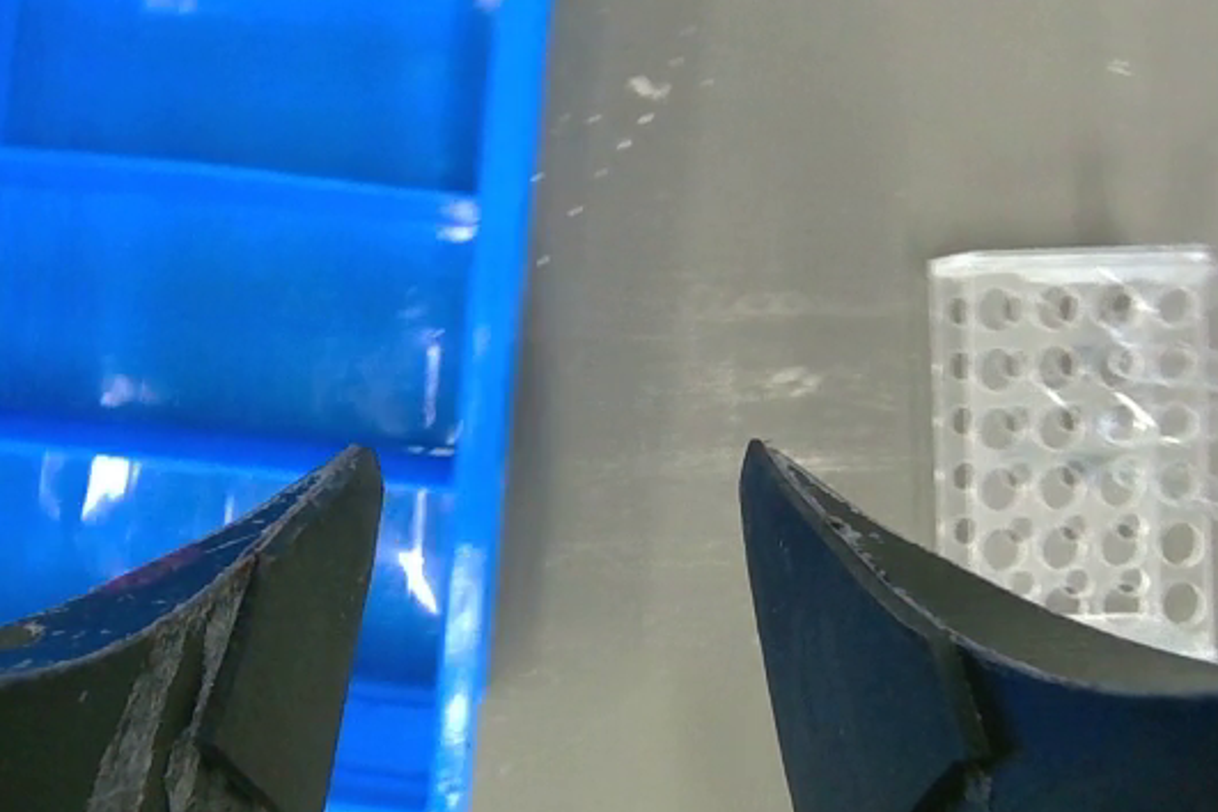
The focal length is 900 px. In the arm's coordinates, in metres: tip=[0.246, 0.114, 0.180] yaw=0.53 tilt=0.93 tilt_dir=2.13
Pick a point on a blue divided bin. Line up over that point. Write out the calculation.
Blue divided bin: at (198, 49)
Spot straight below the gripper: (580, 429)
Gap right in the picture ≈ -0.136 m
Gap up in the picture ≈ 0.132 m
Picture right, in the arm's axes = (cos(yaw), sin(yaw)) = (cos(0.53), sin(0.53)) = (0.863, 0.506)
Picture up, in the arm's axes = (-sin(yaw), cos(yaw)) = (-0.506, 0.863)
Move = gap right · picture right + gap up · picture up = -0.136 · (0.863, 0.506) + 0.132 · (-0.506, 0.863) = (-0.184, 0.045) m
Target = tip + move = (0.246, 0.114) + (-0.184, 0.045) = (0.062, 0.159) m
Distance to move = √((-0.184)² + 0.045²) = 0.189 m
Lined up before the move (within 0.02 m)? 0.189 ≥ 0.02, so no
